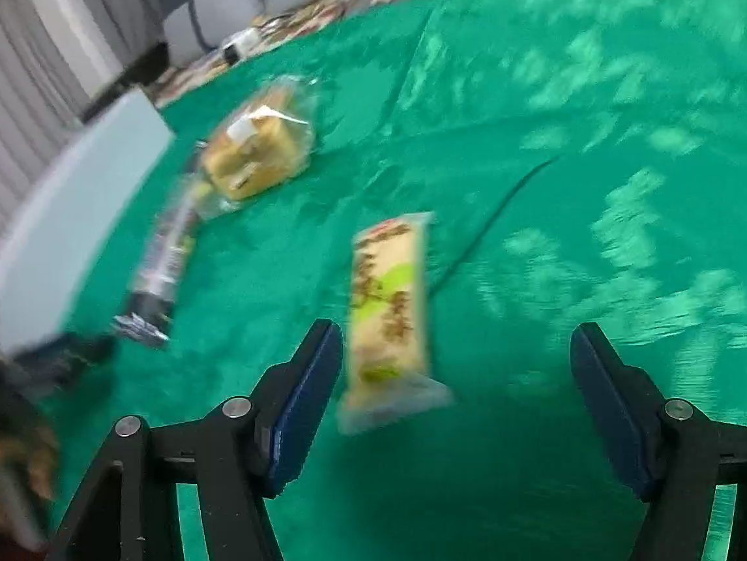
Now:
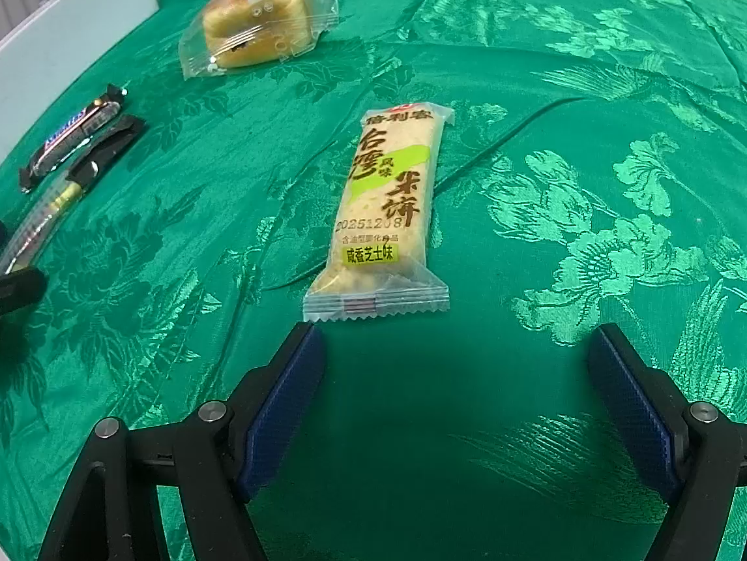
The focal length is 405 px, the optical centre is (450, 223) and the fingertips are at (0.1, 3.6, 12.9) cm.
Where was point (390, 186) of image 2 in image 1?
[384, 309]
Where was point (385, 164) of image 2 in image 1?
[377, 289]
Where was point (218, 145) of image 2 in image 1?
[251, 279]
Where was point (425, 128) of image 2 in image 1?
[407, 244]
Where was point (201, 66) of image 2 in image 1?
[215, 208]
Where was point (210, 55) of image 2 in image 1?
[220, 196]
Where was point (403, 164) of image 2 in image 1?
[392, 285]
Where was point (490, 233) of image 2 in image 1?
[481, 327]
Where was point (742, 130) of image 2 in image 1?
[727, 137]
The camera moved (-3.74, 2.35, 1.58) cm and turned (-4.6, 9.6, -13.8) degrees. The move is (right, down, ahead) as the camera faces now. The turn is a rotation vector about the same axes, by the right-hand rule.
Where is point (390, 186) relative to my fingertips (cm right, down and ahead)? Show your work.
Match in image 1: (384, 309)
Lens distortion: small
With the camera's turn undone = (384, 309) rotated by (4.6, -9.6, 13.8) degrees = (298, 252)
Disparity in x = 298 - 390 = -92 px
Pixels from centre = 298 - 450 = -152 px
Depth = (focal length · move right - pixels from centre · move ahead) / disparity = (405 · (-3.74) - (-152) · 1.58) / (-92) = (-1514.7 - (-240.16)) / (-92) = -1274.54 / (-92) = 13.9 cm
Right of the camera = (x - centre x) · depth / focal length = (390 - 450) · 13.9 / 405 = -2.1 cm
Down from the camera = (y - centre y) · depth / focal length = (186 - 223) · 13.9 / 405 = -1.3 cm
From the fingertips = (right, down, depth) - fingertips = (-2.1, -1.3, 13.9) - (0.1, 3.6, 12.9) = (-2.2, -4.9, 1.0) cm
Between the fingers? no
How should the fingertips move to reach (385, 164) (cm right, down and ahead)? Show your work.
Match in image 1: (377, 289)
Lens distortion: small
With the camera's turn undone = (377, 289) rotated by (4.6, -9.6, 13.8) degrees = (295, 230)
Disparity in x = 295 - 385 = -90 px
Pixels from centre = 295 - 450 = -155 px
Depth = (focal length · move right - pixels from centre · move ahead) / disparity = (405 · (-3.74) - (-155) · 1.58) / (-90) = (-1514.7 - (-244.9)) / (-90) = -1269.8 / (-90) = 14.1 cm
Right of the camera = (x - centre x) · depth / focal length = (385 - 450) · 14.1 / 405 = -2.3 cm
Down from the camera = (y - centre y) · depth / focal length = (164 - 223) · 14.1 / 405 = -2.1 cm
From the fingertips = (right, down, depth) - fingertips = (-2.3, -2.1, 14.1) - (0.1, 3.6, 12.9) = (-2.4, -5.7, 1.2) cm
Between the fingers? no
